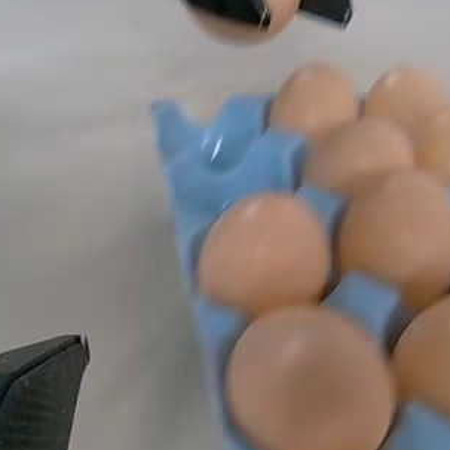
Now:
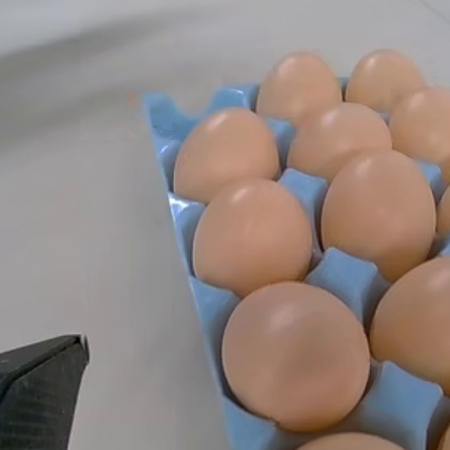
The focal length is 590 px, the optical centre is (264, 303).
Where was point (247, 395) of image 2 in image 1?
[255, 432]
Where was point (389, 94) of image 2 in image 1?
[411, 111]
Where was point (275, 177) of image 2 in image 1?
[290, 193]
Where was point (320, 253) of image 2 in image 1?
[337, 276]
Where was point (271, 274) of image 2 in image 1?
[283, 297]
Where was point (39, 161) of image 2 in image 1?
[36, 167]
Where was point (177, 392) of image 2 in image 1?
[173, 423]
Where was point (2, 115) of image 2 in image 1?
[1, 118]
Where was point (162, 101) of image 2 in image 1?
[171, 110]
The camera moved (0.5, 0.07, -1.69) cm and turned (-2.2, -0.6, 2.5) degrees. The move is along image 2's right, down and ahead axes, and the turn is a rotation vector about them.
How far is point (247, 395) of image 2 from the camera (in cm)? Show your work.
Match in image 1: (255, 432)
Lens distortion: small
With the camera's turn undone = (255, 432) rotated by (2.2, 0.6, -2.5) degrees = (266, 409)
Shift in x = 266 - 247 = 19 px
Pixels from centre = 266 - 264 = 2 px
Depth = (focal length × move right - pixels from centre × move ahead) / shift = (590 × 0.5 - 2 × (-1.69)) / 19 = (295 - (-3.38)) / 19 = 298.38 / 19 = 15.7 cm
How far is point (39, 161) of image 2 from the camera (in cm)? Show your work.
Match in image 1: (36, 167)
Lens distortion: small
With the camera's turn undone = (36, 167) rotated by (2.2, 0.6, -2.5) degrees = (35, 154)
Shift in y = 154 - 161 = -7 px, too small to triangulate
Depth ≈ 29.1 cm
